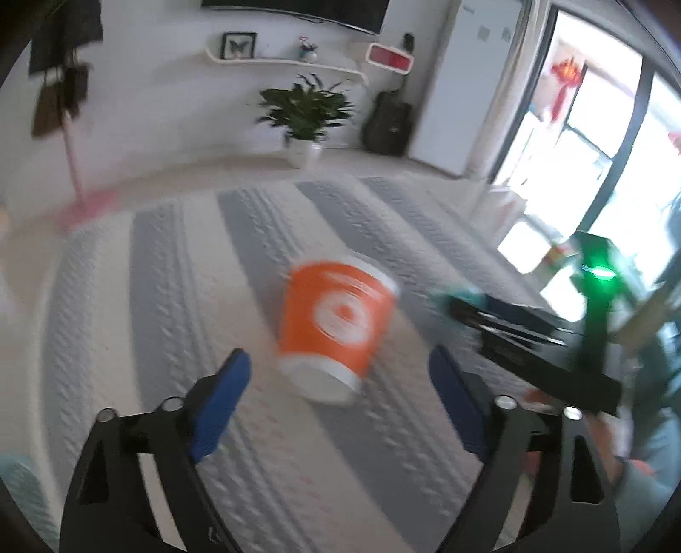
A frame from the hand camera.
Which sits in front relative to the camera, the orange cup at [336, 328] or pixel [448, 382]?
pixel [448, 382]

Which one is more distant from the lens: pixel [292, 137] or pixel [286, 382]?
pixel [292, 137]

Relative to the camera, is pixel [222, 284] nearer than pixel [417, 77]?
yes

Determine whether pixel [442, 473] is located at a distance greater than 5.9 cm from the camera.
yes

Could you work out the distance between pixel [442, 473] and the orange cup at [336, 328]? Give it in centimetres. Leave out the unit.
13.5

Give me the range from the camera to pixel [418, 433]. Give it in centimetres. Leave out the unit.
16.3

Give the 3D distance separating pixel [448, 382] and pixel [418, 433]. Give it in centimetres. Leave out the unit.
10.6

